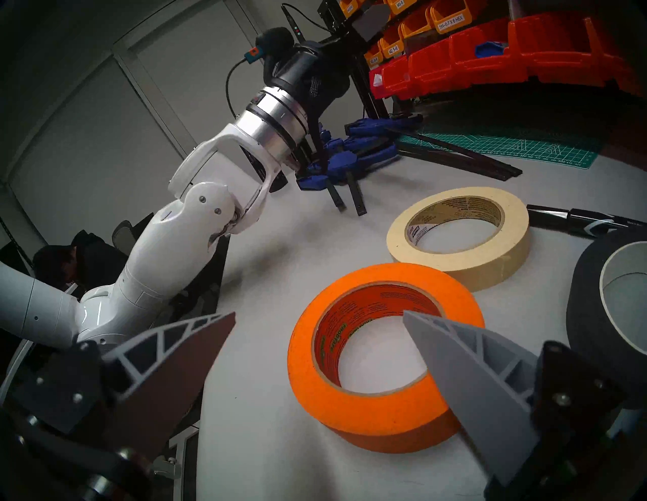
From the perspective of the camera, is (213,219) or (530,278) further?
(213,219)

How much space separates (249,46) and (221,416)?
2.474 m

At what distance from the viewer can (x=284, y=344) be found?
0.219 metres

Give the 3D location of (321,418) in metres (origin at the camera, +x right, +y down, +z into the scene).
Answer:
(0.001, 0.083, 0.112)

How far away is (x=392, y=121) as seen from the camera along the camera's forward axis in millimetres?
521

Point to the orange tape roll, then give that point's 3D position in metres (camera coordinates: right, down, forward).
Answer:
[353, 399], at (0.016, 0.073, 0.114)

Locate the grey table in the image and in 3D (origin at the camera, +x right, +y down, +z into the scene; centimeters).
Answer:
[267,280], at (-7.1, 4.3, 32.8)

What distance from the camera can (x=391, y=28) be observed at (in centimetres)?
50.0

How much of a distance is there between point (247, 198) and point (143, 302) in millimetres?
199

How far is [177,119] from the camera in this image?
1874 millimetres

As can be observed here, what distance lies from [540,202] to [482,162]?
10.5 centimetres

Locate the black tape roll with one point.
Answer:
[591, 314]

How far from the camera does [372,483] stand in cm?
10.6

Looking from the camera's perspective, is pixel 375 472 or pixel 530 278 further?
pixel 530 278

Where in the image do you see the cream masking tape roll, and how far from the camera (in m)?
[490, 259], 0.152 m

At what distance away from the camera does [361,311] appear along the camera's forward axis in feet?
0.607

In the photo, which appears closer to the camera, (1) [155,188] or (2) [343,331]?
(2) [343,331]

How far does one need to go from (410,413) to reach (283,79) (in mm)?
312

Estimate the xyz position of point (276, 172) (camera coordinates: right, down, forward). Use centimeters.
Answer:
(-5.2, -9.2, 29.4)

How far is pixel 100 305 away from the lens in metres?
0.326

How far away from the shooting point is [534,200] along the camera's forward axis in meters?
0.200
